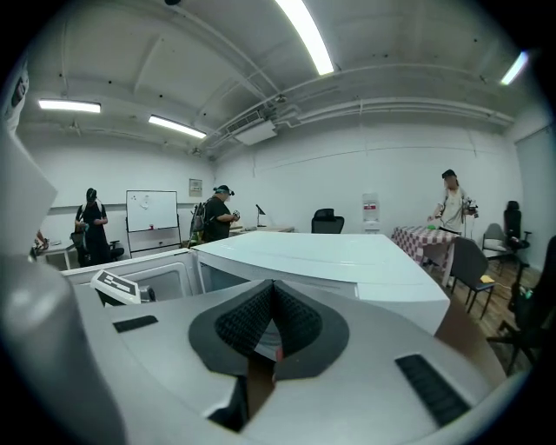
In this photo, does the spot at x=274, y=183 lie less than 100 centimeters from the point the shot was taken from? No
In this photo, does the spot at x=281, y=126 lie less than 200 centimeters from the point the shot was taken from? No
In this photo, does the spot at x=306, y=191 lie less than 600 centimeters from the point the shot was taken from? Yes
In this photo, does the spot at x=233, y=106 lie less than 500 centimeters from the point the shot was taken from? Yes
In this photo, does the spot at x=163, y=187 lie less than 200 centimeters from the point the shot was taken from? No
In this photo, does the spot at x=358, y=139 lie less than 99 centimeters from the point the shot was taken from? No
